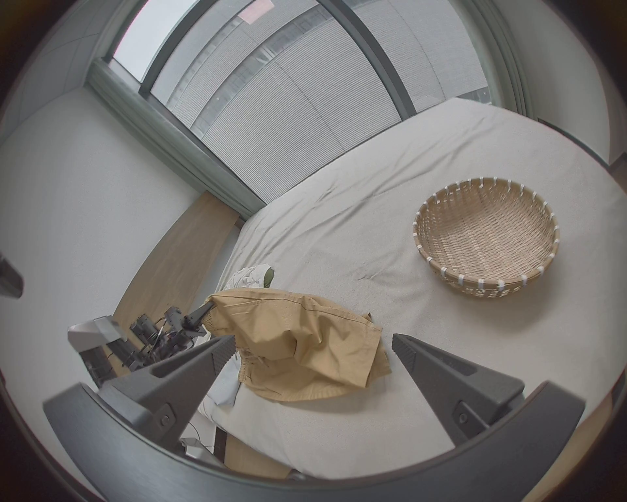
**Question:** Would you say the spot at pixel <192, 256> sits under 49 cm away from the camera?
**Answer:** no

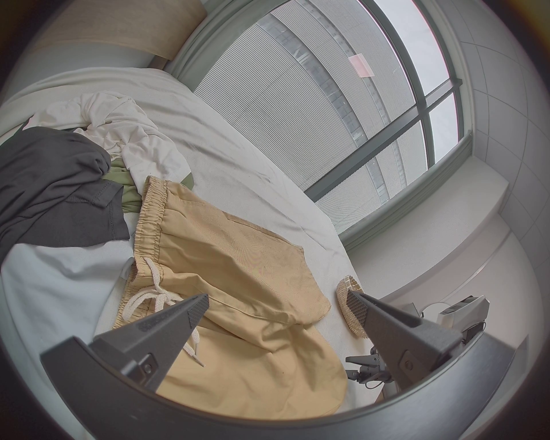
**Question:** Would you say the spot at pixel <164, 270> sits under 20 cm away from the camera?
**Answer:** yes

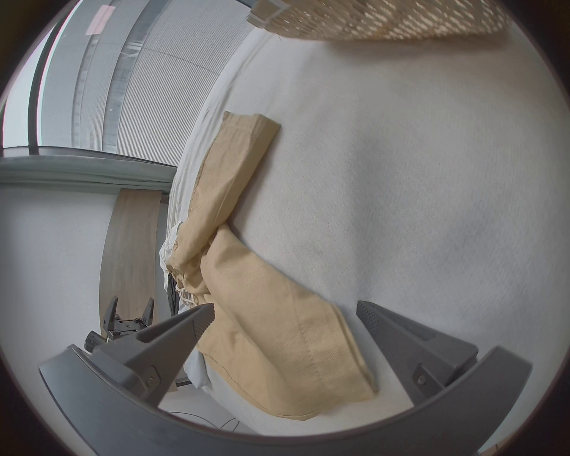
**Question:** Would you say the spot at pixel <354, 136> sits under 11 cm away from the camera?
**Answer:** yes

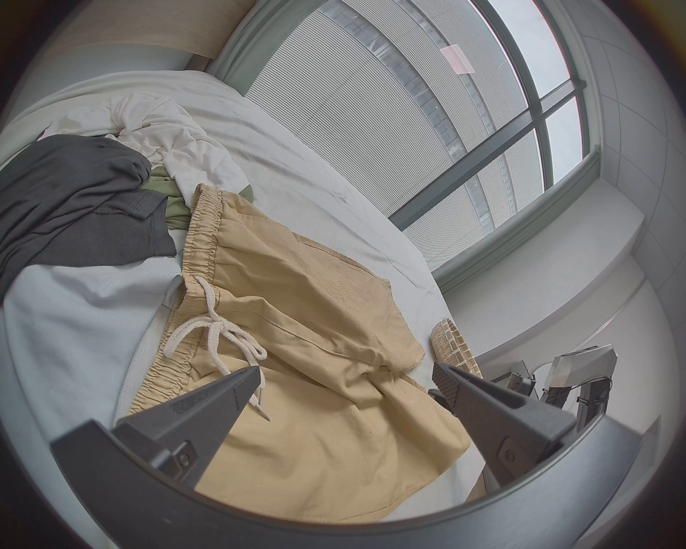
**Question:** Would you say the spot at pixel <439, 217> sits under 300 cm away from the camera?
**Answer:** yes

